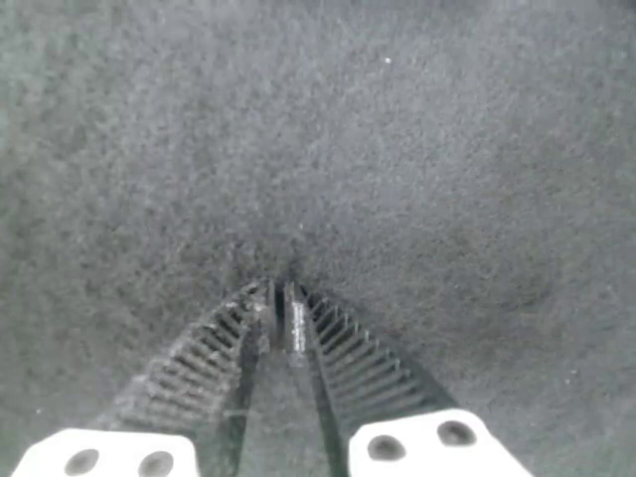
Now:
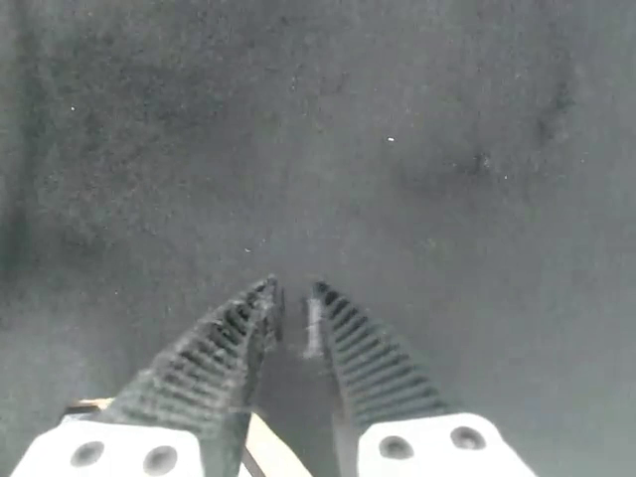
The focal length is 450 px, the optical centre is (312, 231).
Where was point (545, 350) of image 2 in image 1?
out of view
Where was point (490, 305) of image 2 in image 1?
out of view
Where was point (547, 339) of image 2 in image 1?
out of view
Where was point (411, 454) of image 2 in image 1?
on the gripper
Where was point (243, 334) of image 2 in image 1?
on the gripper
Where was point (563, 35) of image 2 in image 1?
out of view
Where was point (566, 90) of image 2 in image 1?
out of view
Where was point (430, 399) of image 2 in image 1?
on the gripper
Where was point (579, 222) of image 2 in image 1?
out of view
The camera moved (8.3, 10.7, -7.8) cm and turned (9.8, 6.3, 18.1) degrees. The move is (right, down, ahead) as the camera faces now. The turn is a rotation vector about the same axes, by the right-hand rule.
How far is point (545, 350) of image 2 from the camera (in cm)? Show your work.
In image 1: out of view, so can't triangulate
Estimated depth ≈ 24.7 cm
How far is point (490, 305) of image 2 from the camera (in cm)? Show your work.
In image 1: out of view, so can't triangulate
Estimated depth ≈ 23.6 cm
